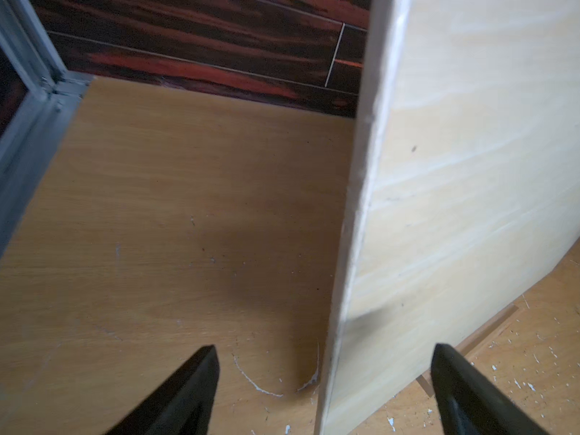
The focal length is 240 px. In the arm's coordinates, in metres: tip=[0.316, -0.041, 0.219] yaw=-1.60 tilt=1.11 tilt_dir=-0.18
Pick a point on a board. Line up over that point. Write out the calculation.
Board: pixel (509, 107)
Going straight down, the gripper lands at: (264, 387)
Gap right in the picture ≈ 0.040 m
Gap up in the picture ≈ 0.059 m
Picture right, in the arm's axes = (cos(yaw), sin(yaw)) = (cos(-1.60), sin(-1.60)) = (-0.029, -1.000)
Picture up, in the arm's axes = (-sin(yaw), cos(yaw)) = (1.000, -0.029)
Move = gap right · picture right + gap up · picture up = 0.040 · (-0.029, -1.000) + 0.059 · (1.000, -0.029) = (0.058, -0.042) m
Target = tip + move = (0.316, -0.041) + (0.058, -0.042) = (0.374, -0.083) m
Distance to move = √(0.058² + (-0.042)²) = 0.072 m
Lined up before moving (within 0.02 m)? 0.072 ≥ 0.02, so no
